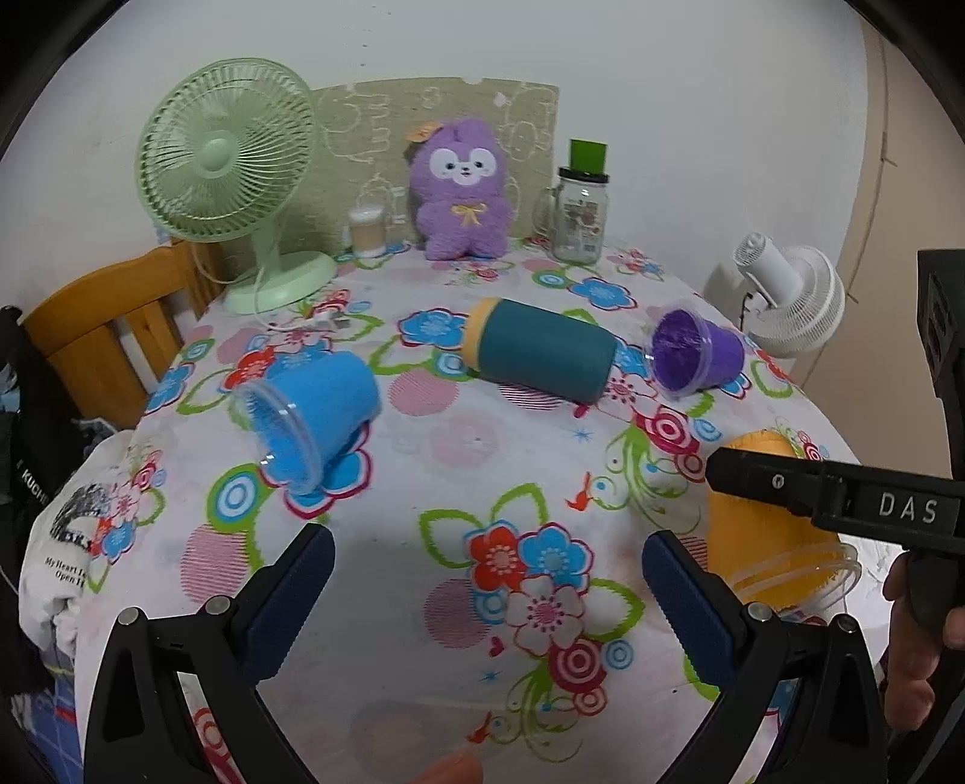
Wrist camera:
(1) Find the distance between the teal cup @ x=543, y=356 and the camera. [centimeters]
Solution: It's about 25.6 centimeters away.
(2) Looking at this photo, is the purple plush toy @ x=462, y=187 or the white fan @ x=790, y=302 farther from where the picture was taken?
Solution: It's the white fan.
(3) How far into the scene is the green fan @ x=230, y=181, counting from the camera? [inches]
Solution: The camera is 9.8 inches from the green fan @ x=230, y=181.
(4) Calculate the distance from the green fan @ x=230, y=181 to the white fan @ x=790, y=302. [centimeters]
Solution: Close to 94.8 centimeters.
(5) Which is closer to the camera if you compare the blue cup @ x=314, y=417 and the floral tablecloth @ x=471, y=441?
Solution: The blue cup is the nearer one.
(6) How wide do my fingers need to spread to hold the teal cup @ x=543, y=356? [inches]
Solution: About 2.3 inches, judging by the image.
